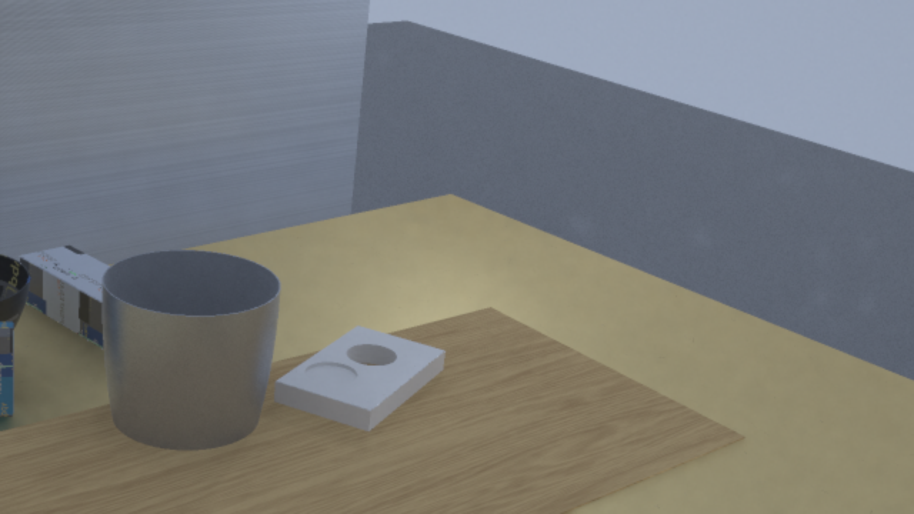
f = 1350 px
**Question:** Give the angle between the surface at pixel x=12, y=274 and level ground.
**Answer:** 79 deg.

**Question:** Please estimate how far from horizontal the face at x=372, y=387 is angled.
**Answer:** 0 deg.

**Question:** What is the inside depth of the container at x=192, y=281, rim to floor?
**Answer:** 10.6 cm.

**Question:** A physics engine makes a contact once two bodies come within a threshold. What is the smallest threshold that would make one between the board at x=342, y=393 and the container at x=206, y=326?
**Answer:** 1.4 cm.

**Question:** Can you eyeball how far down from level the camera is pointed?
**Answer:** 20 deg.

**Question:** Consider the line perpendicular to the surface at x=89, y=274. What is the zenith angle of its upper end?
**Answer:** 0 deg.

